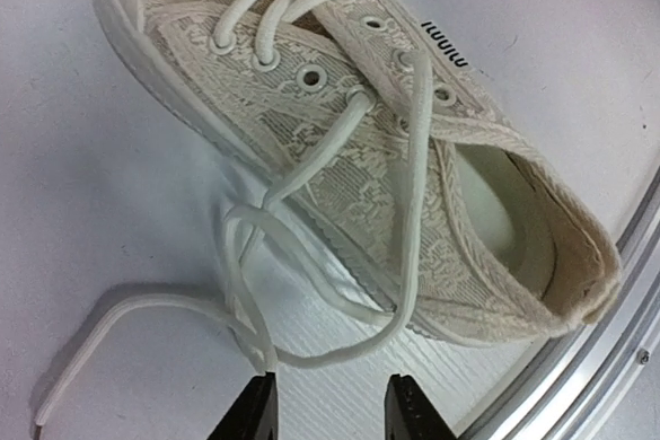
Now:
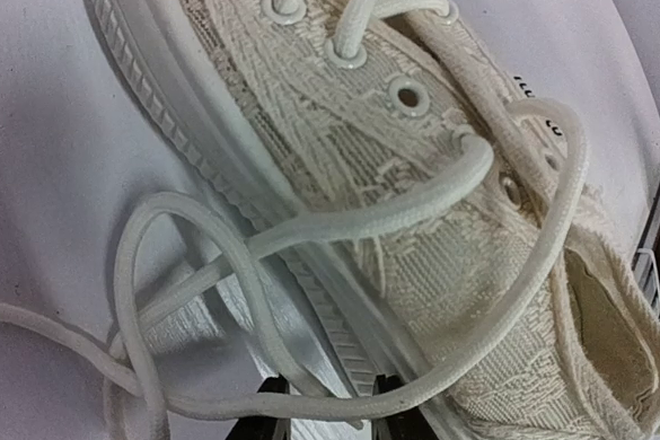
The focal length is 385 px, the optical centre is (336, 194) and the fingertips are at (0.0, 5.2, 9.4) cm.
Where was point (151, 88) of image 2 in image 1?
[170, 105]
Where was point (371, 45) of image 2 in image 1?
[283, 48]
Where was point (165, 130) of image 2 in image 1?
[190, 125]
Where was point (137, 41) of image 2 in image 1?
[152, 80]
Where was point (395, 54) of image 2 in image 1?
[300, 49]
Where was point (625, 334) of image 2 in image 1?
[575, 231]
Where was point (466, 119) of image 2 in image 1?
[358, 80]
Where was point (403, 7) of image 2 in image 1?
[308, 6]
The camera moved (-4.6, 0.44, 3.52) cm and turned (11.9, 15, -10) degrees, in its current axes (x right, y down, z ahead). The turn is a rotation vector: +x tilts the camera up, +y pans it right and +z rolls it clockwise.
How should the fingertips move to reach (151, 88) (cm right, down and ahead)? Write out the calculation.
Same point in image 1: (170, 105)
Lens distortion: noticeable, but triangulation still works here
Corrected for the turn = (170, 105) rotated by (-11.9, -15, 10) degrees = (56, 139)
Parallax in x = 56 − 151 = -95 px
Pixels from centre = 56 − 336 = -280 px
Depth = (focal length × move right − pixels from centre × move ahead) / parallax = (385 × (-4.6) − (-280) × 3.52) / (-95) = (-1771 − (-985.6)) / (-95) = -785.4 / (-95) = 8.3 cm
Right of the camera ≈ -4.4 cm
Down from the camera ≈ -2.5 cm
From the fingertips = (right, down, depth) − fingertips = (-4.4, -2.5, 8.3) − (0.0, 5.2, 9.4) = (-4.4, -7.7, -1.1) cm
Between the fingers? no
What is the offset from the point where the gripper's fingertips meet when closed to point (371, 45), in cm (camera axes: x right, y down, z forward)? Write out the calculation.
Same point in image 1: (283, 48)
Lens distortion: small
Corrected for the turn = (283, 48) rotated by (-11.9, -15, 10) degrees = (201, 112)
Parallax in x = 201 − 371 = -170 px
Pixels from centre = 201 − 336 = -135 px
Depth = (focal length × move right − pixels from centre × move ahead) / parallax = (385 × (-4.6) − (-135) × 3.52) / (-170) = (-1771 − (-475.2)) / (-170) = -1295.8 / (-170) = 7.6 cm
Right of the camera = (x − centre x) × depth / focal length = (371 − 336) × 7.6 / 385 = 0.7 cm
Down from the camera = (y − centre y) × depth / focal length = (45 − 194) × 7.6 / 385 = -2.9 cm
From the fingertips = (right, down, depth) − fingertips = (0.7, -2.9, 7.6) − (0.0, 5.2, 9.4) = (0.7, -8.1, -1.8) cm
Between the fingers? no
